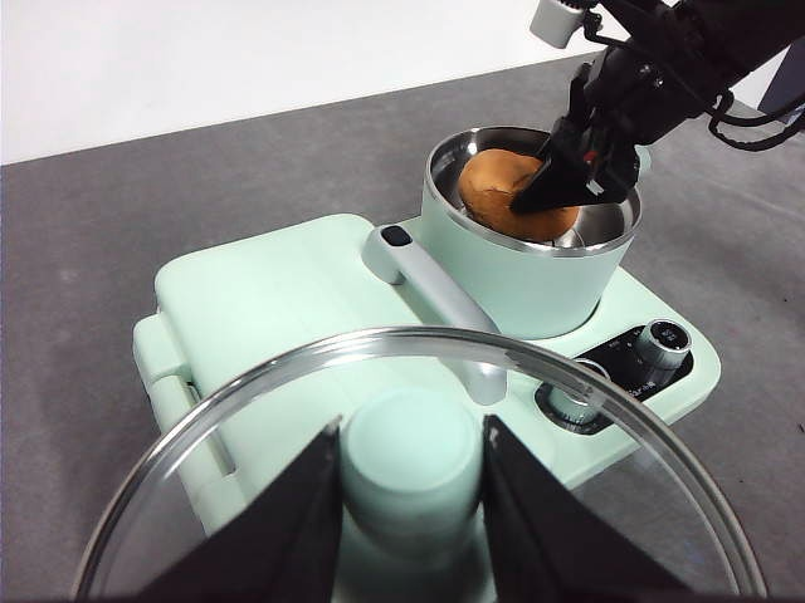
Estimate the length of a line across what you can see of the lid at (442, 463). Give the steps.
Actual span ≈ 15.2 cm
Edges: (140, 461), (701, 466)
Span in pixels = √((701 − 140)² + (466 − 461)²) = 561 px
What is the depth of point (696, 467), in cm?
15.2
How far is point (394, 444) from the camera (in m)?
0.112
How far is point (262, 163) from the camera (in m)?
0.638
